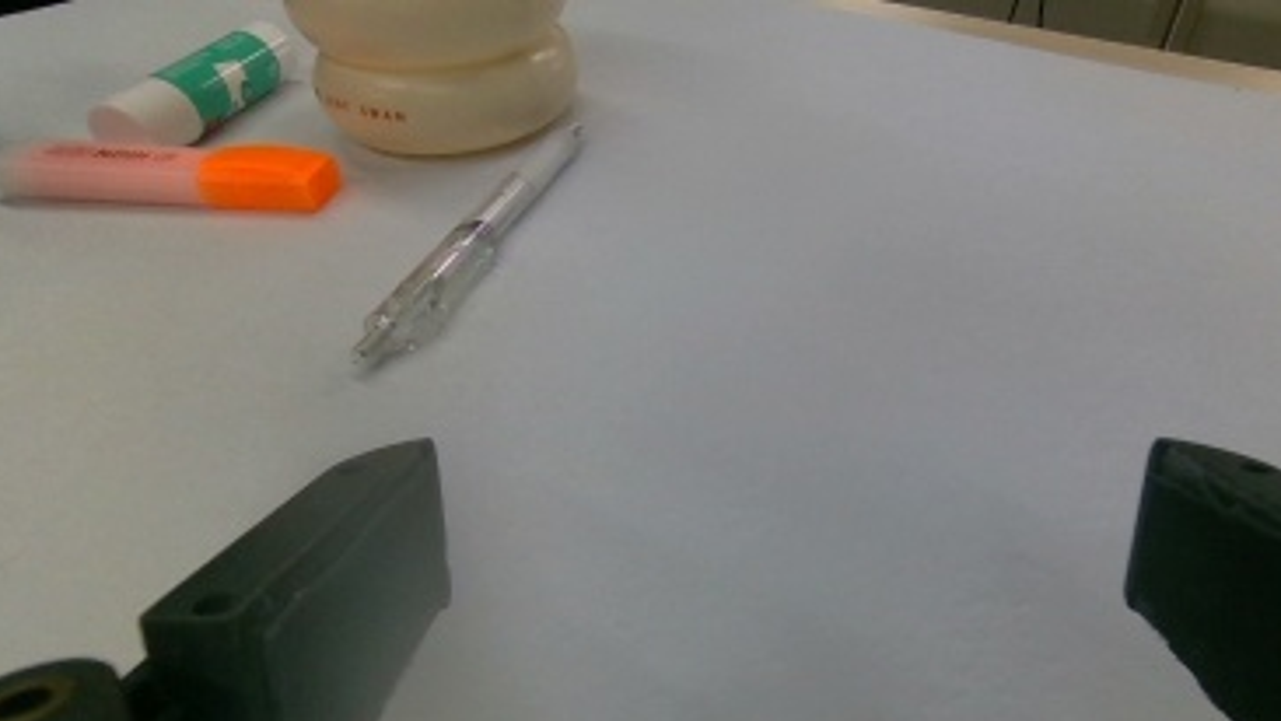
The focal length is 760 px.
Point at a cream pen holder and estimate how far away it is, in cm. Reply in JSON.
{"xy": [446, 75], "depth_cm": 26.7}
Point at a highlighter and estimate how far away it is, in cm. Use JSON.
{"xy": [239, 176], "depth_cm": 25.6}
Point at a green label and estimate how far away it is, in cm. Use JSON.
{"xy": [225, 78], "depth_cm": 31.0}
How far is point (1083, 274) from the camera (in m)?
0.228
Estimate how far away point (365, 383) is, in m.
0.196
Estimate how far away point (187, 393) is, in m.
0.194
